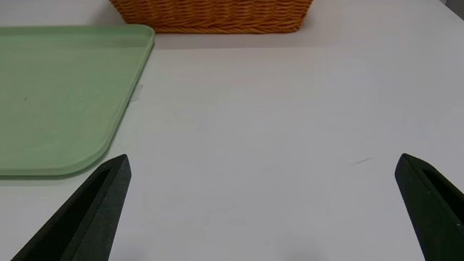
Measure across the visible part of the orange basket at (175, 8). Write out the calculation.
True size ≈ 23.2 cm
Opposite edges: (116, 9), (308, 9)
Size in pixels = 308 − 116 = 192 px
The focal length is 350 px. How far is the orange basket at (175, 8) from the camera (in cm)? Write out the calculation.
Distance from the camera = focal length × true size / size in pixels = 350 × 23.2 / 192 = 42.3 cm
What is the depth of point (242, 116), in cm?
31.1
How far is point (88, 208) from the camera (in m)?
0.093
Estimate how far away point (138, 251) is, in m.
0.213
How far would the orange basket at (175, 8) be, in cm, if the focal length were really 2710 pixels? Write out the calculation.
Distance from the camera = focal length × true size / size in pixels = 2710 × 23.2 / 192 = 327.5 cm
